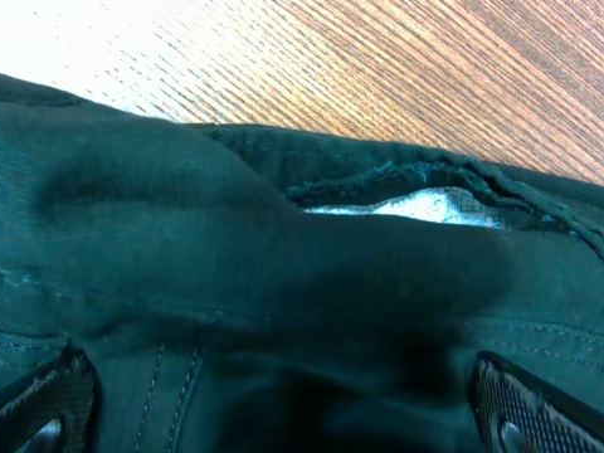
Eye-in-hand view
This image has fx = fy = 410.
> Measure how far point (443, 91) and point (589, 432) are from each other.
A. 5.2 cm
B. 10.2 cm
C. 39.2 cm
D. 20.0 cm
B
> Point (253, 420) vs point (59, 147): is the first one nearer the camera?
A. No
B. Yes
A
> Quick one: depth of point (301, 125)?
A. 11.8 cm
B. 7.2 cm
A
> How far from the camera would you say point (475, 64) is?
A. 7.0 cm
B. 13.5 cm
B
> Tell me the distance from the camera to point (330, 78).
A. 8.2 cm
B. 12.0 cm
B
> Which is farther away in this picture, point (589, 432) or point (443, 91)?
A. point (589, 432)
B. point (443, 91)
B
